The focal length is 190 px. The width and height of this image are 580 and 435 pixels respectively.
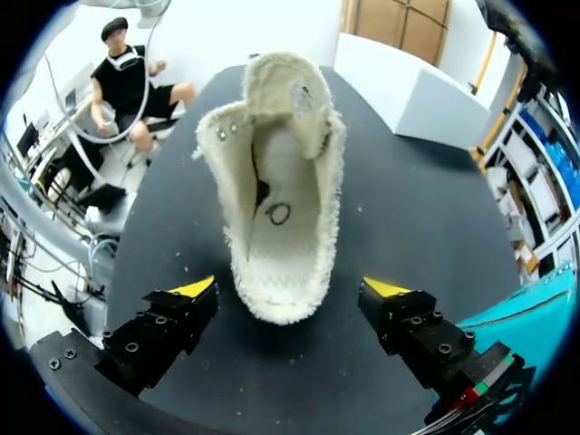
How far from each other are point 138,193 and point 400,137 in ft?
1.407

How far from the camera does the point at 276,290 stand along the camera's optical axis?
0.142 m

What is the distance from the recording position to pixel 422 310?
0.062 meters

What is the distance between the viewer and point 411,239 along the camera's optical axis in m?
0.183

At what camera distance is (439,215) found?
20.3cm

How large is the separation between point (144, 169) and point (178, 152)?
4.704ft

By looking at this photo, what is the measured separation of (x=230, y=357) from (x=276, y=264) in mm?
92

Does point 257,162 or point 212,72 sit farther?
point 212,72

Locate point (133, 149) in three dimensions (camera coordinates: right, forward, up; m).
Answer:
(-1.528, 1.340, 0.639)

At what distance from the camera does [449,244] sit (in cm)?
18.1

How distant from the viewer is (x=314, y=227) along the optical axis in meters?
0.173

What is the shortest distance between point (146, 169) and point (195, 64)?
927mm

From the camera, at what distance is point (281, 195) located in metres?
0.191

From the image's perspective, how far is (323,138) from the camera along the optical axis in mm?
120

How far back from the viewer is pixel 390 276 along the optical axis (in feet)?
0.529

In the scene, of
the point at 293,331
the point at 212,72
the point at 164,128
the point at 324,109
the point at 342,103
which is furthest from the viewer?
the point at 164,128

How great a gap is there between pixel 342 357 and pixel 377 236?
0.123 metres

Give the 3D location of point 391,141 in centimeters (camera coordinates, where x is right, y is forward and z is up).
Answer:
(17.4, 27.6, 12.3)

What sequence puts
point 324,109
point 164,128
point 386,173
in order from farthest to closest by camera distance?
point 164,128, point 386,173, point 324,109

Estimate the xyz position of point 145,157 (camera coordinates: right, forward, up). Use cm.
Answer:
(-125.0, 126.9, 49.5)

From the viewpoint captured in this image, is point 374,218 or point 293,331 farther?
point 374,218

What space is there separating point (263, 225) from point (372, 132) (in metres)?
0.248

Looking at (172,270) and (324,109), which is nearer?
(324,109)
